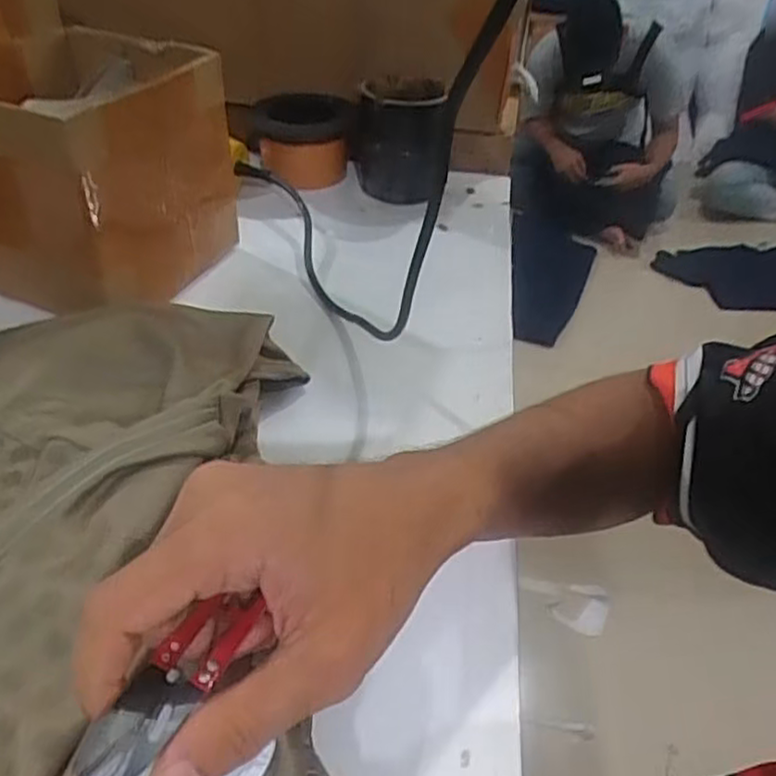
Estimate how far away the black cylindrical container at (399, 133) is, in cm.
67.9
